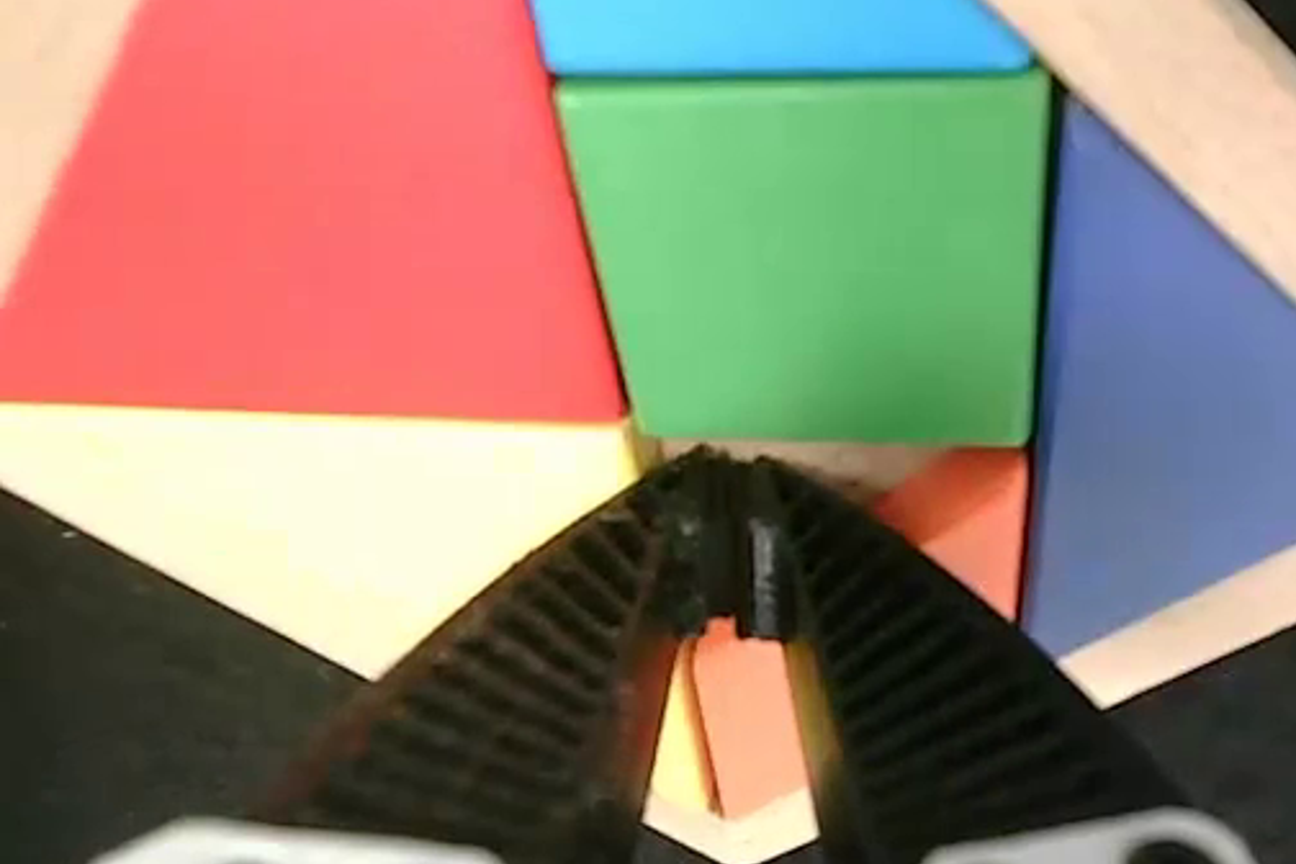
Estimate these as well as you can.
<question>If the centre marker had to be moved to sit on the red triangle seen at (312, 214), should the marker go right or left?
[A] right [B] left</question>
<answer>B</answer>
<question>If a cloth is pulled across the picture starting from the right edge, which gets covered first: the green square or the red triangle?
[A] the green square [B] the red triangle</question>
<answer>A</answer>
